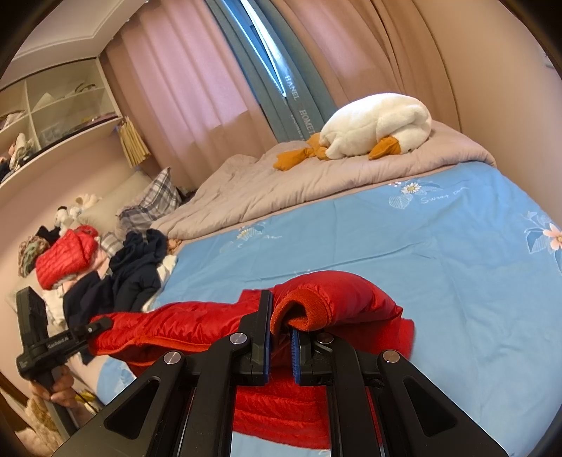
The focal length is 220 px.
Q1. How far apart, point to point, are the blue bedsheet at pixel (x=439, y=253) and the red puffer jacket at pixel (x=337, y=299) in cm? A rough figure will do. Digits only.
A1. 39

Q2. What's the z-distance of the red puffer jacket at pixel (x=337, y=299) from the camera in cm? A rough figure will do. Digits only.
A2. 8

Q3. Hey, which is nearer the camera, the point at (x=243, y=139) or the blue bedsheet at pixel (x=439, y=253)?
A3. blue bedsheet at pixel (x=439, y=253)

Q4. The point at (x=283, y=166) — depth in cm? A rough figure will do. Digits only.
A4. 102

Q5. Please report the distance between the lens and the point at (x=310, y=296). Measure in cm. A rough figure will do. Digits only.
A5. 8

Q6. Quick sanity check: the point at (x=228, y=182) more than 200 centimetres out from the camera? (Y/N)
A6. N

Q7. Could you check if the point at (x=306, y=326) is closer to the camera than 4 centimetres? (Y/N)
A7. N

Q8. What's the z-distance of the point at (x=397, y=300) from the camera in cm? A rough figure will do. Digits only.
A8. 32

